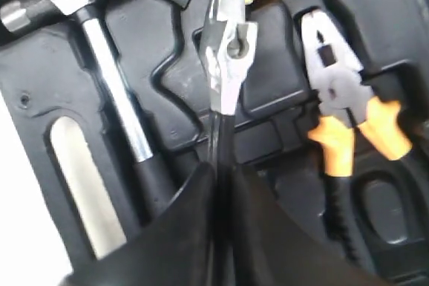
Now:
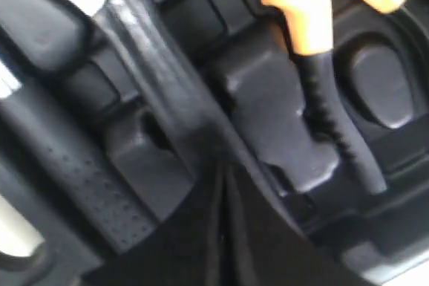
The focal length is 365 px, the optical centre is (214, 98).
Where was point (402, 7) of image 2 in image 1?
[401, 160]
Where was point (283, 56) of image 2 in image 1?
[315, 173]
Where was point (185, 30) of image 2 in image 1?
[256, 142]
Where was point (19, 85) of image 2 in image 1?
[151, 155]
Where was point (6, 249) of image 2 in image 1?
hidden
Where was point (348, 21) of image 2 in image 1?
[367, 160]
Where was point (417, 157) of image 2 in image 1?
[413, 274]
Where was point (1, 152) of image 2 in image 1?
[130, 193]
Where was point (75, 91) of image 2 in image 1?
[178, 165]
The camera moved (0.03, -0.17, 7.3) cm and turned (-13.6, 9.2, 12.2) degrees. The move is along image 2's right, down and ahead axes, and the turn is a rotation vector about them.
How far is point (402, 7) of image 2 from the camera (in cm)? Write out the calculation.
Same point in image 1: (401, 160)
Lens distortion: small
Corrected for the turn = (401, 160) rotated by (13.6, -9.2, -12.2) degrees = (332, 40)
Parallax in x = 332 - 402 = -70 px
Pixels from centre = 332 - 214 = 118 px
Depth = (focal length · move right - pixels from centre · move ahead) / parallax = (365 · 0.03 - 118 · 7.3) / (-70) = (10.95 - 861.4) / (-70) = -850.45 / (-70) = 12.1 cm
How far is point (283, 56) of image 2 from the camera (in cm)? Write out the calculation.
Same point in image 1: (315, 173)
Lens distortion: small
Corrected for the turn = (315, 173) rotated by (13.6, -9.2, -12.2) degrees = (257, 69)
Parallax in x = 257 - 283 = -26 px
Pixels from centre = 257 - 214 = 43 px
Depth = (focal length · move right - pixels from centre · move ahead) / parallax = (365 · 0.03 - 43 · 7.3) / (-26) = (10.95 - 313.9) / (-26) = -302.95 / (-26) = 11.7 cm
